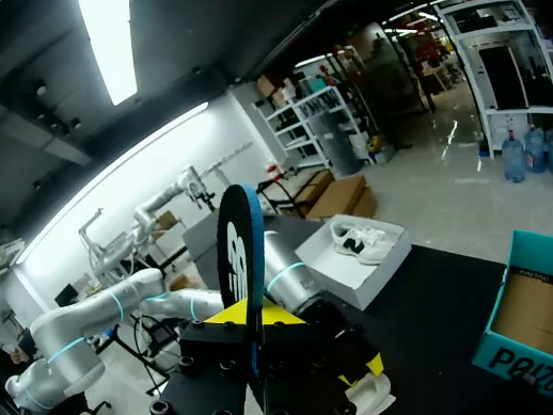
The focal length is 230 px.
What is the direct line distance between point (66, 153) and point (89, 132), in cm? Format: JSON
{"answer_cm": 101}
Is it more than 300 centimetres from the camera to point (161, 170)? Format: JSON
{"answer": true}
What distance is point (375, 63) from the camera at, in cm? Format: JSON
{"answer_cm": 439}
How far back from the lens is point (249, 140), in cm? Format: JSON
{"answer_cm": 516}
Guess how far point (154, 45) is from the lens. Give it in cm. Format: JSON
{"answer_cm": 239}
